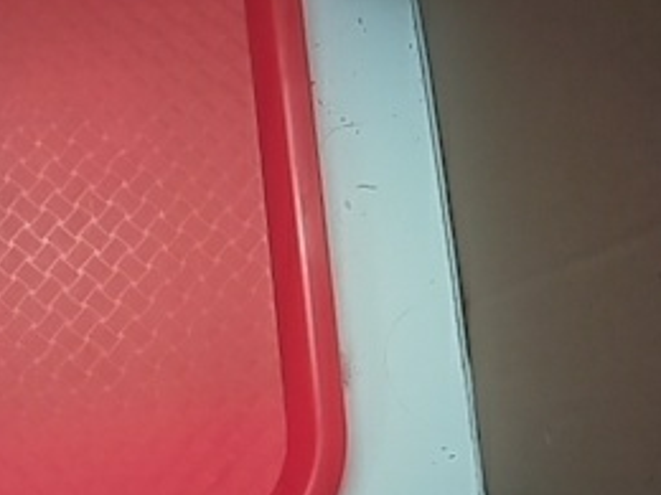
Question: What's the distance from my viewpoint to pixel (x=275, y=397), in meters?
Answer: It's roughly 0.29 meters from the lens.

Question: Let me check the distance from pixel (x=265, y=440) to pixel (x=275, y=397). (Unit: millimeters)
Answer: About 15 millimeters, straight-line.

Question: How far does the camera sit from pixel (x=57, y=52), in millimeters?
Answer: About 295 millimeters from the camera.

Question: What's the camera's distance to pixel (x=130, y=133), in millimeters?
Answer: Estimated at 294 millimeters.

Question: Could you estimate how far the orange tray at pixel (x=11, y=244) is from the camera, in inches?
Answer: It's roughly 11 inches from the lens.

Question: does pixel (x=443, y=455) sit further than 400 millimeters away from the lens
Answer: No

